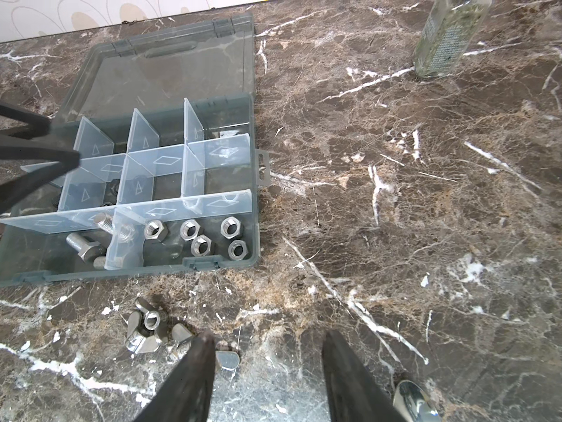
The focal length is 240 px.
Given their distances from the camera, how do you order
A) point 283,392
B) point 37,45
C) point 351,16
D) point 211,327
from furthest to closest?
1. point 37,45
2. point 351,16
3. point 211,327
4. point 283,392

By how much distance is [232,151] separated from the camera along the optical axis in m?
0.281

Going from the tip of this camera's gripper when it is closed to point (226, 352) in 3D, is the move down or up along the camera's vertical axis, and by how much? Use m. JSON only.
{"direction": "down", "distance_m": 0.083}

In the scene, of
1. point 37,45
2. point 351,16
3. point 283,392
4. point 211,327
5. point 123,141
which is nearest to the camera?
point 283,392

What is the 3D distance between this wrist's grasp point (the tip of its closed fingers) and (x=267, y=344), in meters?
0.165

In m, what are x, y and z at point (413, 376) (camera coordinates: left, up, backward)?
(-0.120, -0.140, -0.222)

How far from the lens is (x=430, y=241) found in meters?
0.258

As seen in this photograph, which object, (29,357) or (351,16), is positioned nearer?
(29,357)

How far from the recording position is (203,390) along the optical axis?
0.262ft

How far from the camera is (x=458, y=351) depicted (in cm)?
22.5

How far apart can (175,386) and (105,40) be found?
599mm

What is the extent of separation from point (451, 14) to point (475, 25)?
3.1cm

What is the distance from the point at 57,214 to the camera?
0.810 ft

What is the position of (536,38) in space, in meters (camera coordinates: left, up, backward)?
(-0.340, 0.215, -0.330)

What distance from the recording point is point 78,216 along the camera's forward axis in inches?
10.09

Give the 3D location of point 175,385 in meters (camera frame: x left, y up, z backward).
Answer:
(0.030, -0.046, -0.065)

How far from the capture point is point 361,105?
0.325 metres

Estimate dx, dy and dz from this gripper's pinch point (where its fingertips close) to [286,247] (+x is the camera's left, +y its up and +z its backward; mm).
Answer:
(-11, 12, -176)

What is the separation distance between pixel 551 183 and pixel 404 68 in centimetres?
20.9

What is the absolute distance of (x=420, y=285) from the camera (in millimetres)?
245

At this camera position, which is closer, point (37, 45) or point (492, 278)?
point (492, 278)

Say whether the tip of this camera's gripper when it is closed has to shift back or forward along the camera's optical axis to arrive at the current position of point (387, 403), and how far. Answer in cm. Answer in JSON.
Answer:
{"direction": "back", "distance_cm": 3.1}

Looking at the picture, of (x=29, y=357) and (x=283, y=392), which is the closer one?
(x=283, y=392)

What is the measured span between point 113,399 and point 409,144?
1.389ft

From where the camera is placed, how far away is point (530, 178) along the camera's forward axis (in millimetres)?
270

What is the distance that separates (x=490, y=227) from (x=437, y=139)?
0.358 feet

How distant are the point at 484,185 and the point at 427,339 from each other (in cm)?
17.0
